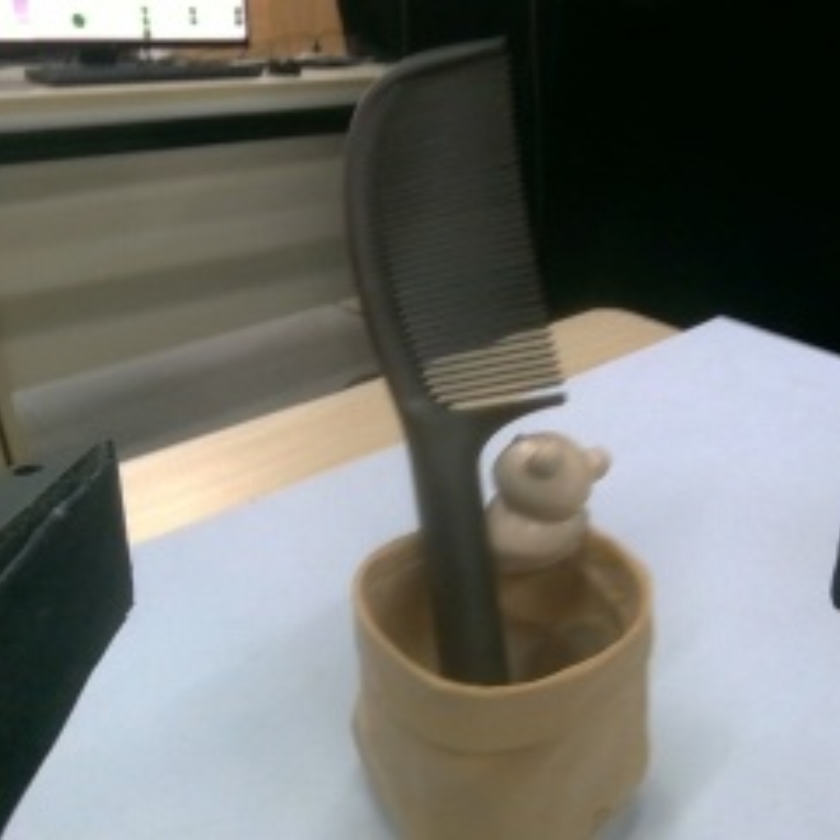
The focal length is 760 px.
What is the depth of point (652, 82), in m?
1.156
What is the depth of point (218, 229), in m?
1.470
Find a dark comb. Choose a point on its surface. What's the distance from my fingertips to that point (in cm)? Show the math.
Where the fingertips would meet: pixel (467, 470), depth ≈ 11.4 cm
Dark comb: pixel (446, 299), depth ≈ 20.3 cm
Forward = object depth − fingertip depth = 20.3 − 11.4 = 8.9 cm
Right of the fingertips ≈ 0.2 cm
Down from the fingertips ≈ -4.0 cm
Straight-line distance = √(forward² + right² + down²) = √(8.9² + 0.2² + (-4.0)²) = 9.8 cm
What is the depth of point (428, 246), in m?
0.203
